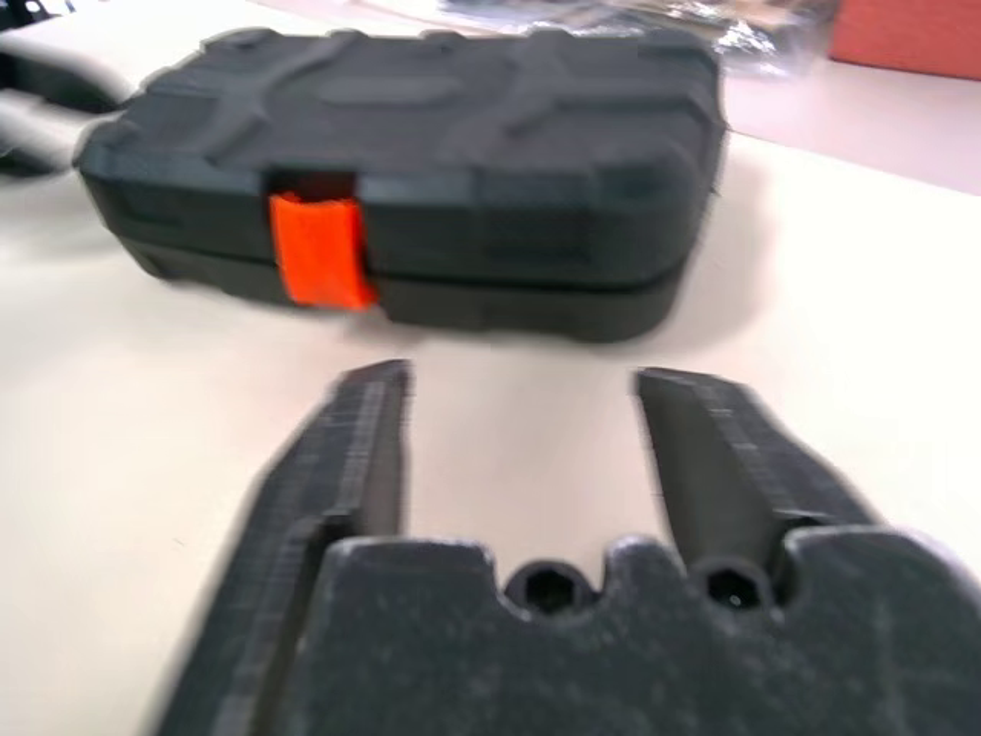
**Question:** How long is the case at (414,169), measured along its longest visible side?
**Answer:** Around 21.8 centimeters

